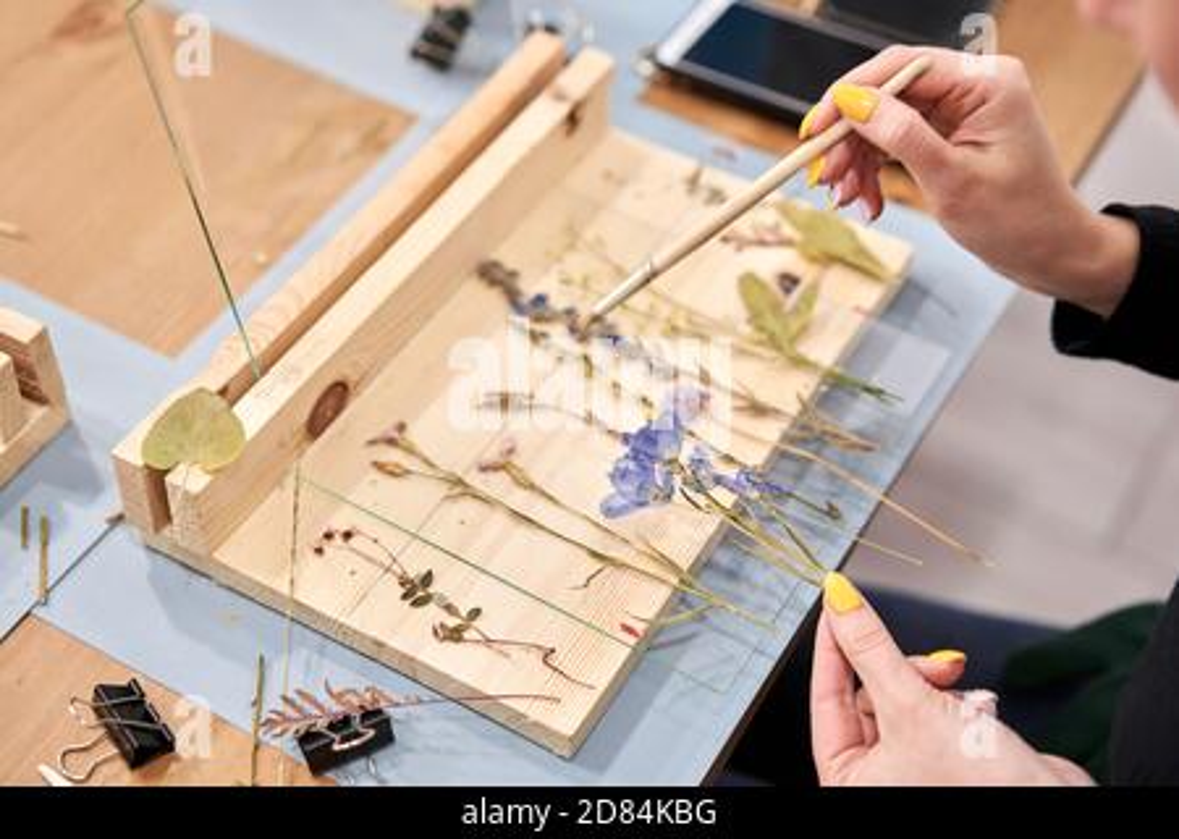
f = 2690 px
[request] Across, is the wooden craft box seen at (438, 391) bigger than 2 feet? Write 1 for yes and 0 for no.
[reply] 0
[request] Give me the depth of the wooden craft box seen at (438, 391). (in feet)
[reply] 4
